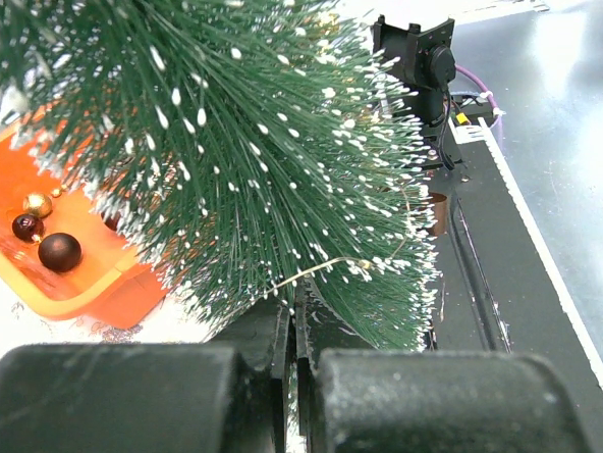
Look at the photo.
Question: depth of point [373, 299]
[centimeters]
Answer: about 13.4 cm

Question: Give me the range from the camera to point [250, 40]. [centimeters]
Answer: about 9.0 cm

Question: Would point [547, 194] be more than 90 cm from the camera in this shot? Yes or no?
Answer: no

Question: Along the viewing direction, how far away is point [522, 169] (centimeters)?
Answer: about 47.4 cm

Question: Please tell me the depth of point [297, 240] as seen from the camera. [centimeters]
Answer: about 11.2 cm

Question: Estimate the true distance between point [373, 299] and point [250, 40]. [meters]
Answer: about 0.087 m

